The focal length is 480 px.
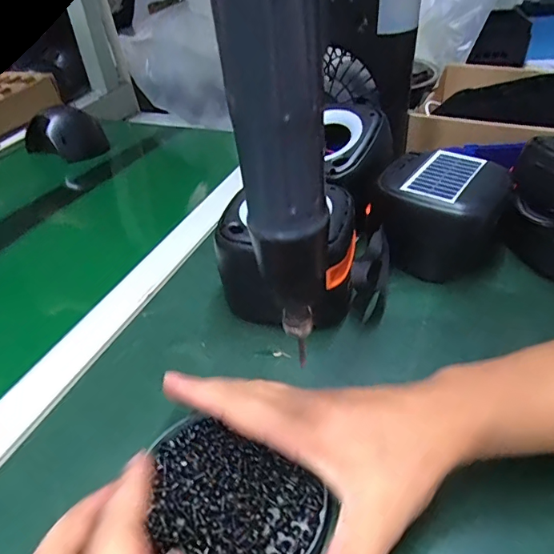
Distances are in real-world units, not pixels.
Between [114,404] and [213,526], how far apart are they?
0.134m

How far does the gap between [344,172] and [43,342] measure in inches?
40.54

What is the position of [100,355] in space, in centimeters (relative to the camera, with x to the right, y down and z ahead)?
(-14.5, 6.5, 39.3)

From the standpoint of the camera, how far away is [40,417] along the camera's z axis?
35.0 centimetres

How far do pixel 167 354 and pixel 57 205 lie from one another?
81.4 cm

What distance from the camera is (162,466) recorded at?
0.292 m

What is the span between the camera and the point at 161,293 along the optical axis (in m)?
0.438

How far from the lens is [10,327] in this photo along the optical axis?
1.130 metres

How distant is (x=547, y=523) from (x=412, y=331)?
16.1cm

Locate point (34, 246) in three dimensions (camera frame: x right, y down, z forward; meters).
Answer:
(-0.559, -0.071, 1.097)

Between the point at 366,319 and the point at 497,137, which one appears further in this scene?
the point at 497,137

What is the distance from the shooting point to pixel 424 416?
255mm

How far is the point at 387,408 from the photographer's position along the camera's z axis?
26.1 cm

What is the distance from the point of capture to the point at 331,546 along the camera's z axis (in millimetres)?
223

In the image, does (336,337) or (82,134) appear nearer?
(336,337)

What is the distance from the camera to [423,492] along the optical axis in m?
0.234

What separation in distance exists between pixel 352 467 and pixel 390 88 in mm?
401

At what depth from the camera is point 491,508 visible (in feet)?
0.897

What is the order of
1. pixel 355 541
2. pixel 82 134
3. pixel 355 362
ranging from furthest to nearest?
1. pixel 82 134
2. pixel 355 362
3. pixel 355 541

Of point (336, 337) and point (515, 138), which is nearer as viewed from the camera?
point (336, 337)

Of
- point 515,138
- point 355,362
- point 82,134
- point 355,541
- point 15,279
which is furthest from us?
point 15,279

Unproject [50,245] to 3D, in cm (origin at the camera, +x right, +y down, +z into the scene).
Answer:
(-52.8, -7.4, 111.4)

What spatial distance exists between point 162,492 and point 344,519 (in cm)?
11.3
